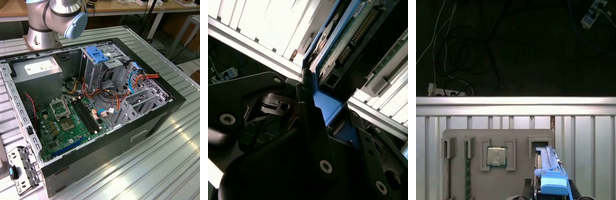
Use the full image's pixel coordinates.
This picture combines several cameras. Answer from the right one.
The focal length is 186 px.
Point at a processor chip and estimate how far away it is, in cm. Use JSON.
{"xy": [497, 156], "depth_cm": 33.5}
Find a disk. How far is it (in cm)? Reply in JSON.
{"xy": [550, 188], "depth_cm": 12.0}
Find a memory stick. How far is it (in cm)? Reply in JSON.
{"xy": [467, 173], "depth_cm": 32.9}
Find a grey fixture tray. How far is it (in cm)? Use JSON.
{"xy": [519, 181], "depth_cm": 34.8}
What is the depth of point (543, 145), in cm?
34.3
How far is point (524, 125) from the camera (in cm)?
35.8
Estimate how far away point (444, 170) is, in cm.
33.7
